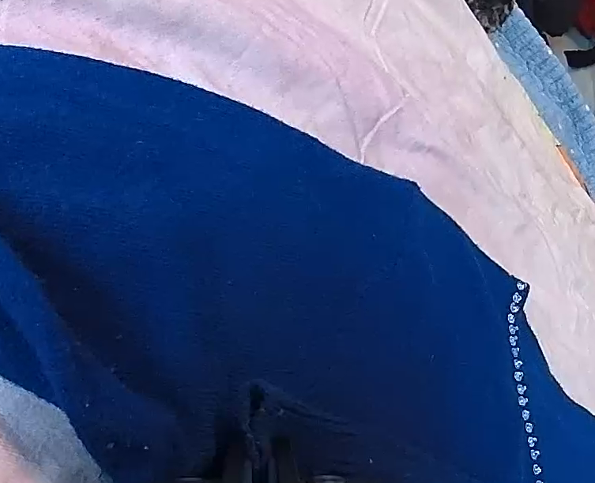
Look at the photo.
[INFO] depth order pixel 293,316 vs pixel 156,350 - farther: pixel 293,316
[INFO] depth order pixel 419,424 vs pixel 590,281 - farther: pixel 590,281
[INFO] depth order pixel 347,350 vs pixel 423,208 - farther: pixel 423,208
